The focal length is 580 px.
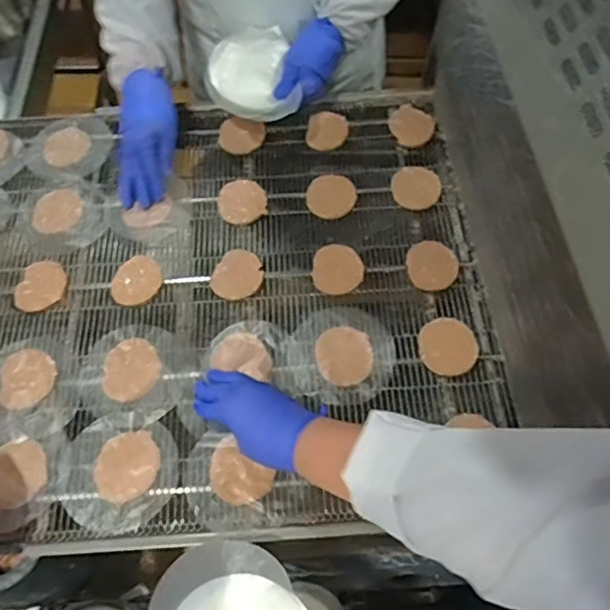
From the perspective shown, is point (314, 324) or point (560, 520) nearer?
point (560, 520)

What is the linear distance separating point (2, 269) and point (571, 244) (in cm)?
66.5

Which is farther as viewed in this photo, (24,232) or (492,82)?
(24,232)

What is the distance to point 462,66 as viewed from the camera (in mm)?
699

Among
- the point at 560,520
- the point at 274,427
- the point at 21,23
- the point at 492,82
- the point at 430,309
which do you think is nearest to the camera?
the point at 560,520

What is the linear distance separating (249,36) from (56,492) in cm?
64.3

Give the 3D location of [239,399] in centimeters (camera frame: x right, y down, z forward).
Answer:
(-6.7, 9.6, 58.6)

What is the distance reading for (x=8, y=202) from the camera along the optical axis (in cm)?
79.0

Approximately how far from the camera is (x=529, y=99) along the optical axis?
1.806ft

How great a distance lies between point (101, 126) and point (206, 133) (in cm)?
15.9

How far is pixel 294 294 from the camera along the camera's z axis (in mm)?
714

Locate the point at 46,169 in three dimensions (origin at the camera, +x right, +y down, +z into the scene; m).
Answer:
(-0.367, -0.192, 0.818)

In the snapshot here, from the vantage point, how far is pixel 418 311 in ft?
2.314

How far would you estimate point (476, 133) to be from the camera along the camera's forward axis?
0.664 metres

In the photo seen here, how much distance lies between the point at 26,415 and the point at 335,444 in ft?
1.166

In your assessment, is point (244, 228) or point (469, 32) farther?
point (244, 228)

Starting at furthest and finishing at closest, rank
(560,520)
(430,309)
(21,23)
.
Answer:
(21,23) > (430,309) > (560,520)

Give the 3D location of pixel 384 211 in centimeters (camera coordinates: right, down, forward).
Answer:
(10.8, -12.7, 77.7)

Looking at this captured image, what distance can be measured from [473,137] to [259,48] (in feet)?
1.125

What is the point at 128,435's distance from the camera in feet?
2.043

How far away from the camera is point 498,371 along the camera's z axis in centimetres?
65.5

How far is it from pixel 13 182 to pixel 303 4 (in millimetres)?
476

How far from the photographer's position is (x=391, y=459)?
0.421 meters
